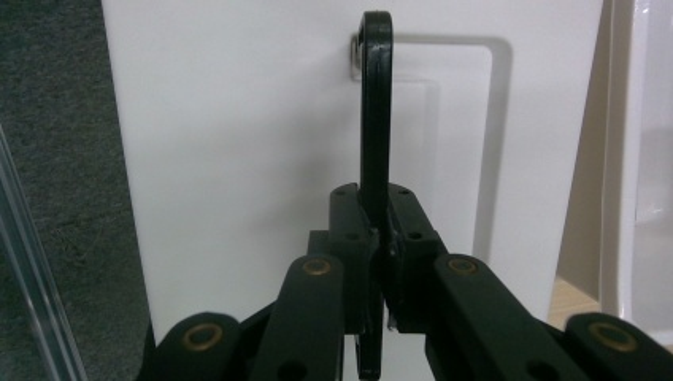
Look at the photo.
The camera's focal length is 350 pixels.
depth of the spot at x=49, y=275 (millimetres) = 891
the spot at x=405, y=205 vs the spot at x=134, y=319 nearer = spot at x=405, y=205
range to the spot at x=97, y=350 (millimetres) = 956
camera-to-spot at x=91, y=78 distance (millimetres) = 809
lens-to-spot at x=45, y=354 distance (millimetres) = 910
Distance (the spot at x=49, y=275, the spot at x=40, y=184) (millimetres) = 241
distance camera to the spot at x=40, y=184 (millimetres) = 843
